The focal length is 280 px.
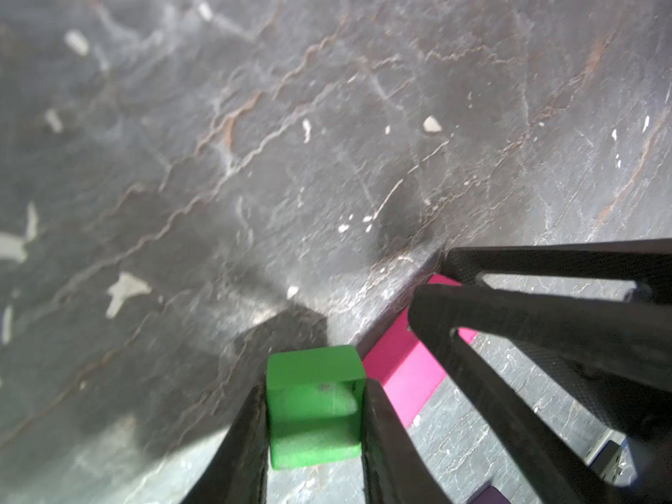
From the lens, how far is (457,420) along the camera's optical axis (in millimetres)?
159

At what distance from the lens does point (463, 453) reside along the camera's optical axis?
0.173 meters

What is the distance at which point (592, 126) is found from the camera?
0.529ft

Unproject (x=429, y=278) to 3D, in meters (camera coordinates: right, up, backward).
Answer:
(0.038, -0.010, -0.122)

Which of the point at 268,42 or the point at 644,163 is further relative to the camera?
the point at 644,163

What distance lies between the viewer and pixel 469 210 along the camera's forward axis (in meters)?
0.124

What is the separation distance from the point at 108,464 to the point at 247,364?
4.2 centimetres

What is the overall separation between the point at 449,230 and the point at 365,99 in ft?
0.204

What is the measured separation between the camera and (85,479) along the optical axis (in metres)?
0.071

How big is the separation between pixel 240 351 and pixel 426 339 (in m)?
0.055

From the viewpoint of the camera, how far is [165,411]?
0.077 meters

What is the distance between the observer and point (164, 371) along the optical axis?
0.244ft

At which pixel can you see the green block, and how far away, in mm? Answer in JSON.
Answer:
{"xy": [313, 406], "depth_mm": 80}

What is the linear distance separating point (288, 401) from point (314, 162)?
0.209ft

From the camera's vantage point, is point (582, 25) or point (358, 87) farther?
point (582, 25)

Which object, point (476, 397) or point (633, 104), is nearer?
point (476, 397)

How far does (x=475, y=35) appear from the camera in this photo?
102 millimetres

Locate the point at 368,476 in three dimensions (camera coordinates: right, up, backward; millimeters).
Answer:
(9, -61, -85)
